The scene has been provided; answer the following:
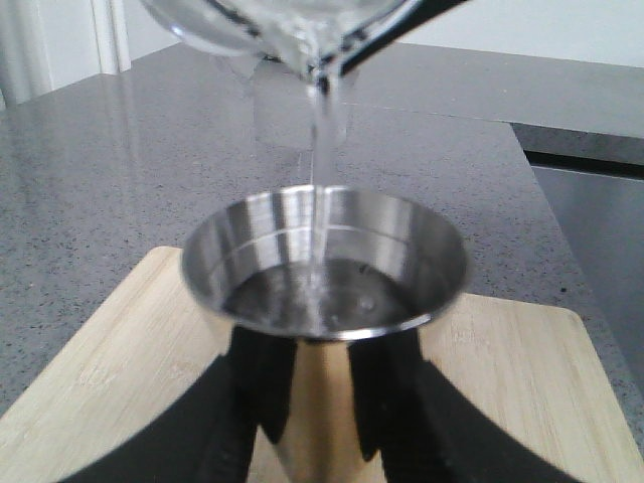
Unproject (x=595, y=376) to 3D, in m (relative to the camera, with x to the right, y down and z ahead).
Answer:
(0.143, 0.081, 0.262)

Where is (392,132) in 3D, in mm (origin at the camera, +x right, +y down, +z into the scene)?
(92, -117, 651)

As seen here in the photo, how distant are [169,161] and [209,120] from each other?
0.465 ft

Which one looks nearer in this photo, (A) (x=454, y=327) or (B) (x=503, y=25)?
(A) (x=454, y=327)

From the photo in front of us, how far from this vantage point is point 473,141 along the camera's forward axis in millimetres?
642

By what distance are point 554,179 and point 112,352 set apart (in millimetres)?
666

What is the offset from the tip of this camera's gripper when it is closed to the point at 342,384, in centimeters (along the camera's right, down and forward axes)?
(0.3, -0.9, -4.3)

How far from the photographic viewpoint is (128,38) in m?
0.830

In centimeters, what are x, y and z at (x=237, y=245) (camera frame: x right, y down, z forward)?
(-1.6, 0.5, 9.6)

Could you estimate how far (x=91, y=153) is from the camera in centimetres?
51.9

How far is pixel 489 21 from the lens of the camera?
1195mm

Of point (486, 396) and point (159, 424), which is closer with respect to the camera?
point (159, 424)

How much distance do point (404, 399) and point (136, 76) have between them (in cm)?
80.6

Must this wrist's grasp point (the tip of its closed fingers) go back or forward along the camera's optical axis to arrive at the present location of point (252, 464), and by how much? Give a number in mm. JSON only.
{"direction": "forward", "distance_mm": 93}

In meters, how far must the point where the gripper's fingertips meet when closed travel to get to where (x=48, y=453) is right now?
0.156

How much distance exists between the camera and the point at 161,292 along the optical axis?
300 millimetres

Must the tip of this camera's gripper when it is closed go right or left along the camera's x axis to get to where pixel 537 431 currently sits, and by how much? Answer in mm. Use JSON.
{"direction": "right", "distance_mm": 100}

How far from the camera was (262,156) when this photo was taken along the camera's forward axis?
547 millimetres

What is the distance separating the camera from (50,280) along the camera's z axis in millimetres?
330

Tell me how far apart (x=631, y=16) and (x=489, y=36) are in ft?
1.012

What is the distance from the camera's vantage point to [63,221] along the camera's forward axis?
396 mm

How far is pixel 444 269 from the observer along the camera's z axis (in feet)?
0.281

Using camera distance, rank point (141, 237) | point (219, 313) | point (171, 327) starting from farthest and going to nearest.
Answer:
point (141, 237)
point (171, 327)
point (219, 313)

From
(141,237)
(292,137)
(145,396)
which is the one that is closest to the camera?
(145,396)

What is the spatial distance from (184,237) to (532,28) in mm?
1106

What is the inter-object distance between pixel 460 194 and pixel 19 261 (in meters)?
0.381

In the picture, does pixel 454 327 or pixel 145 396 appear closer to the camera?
pixel 145 396
